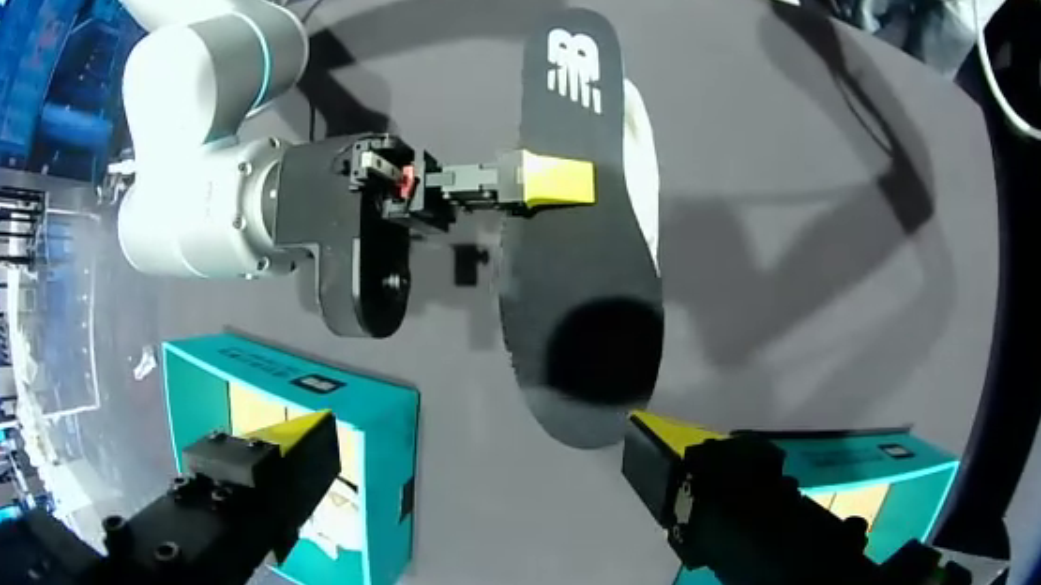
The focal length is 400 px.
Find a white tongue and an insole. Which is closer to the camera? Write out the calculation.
White tongue: pixel (638, 135), depth ≈ 33.6 cm
Insole: pixel (580, 287), depth ≈ 20.3 cm
Compare the depths: 20.3 < 33.6
Closer to the camera: insole
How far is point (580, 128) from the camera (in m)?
0.203
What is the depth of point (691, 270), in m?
0.412
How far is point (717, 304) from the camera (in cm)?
40.5
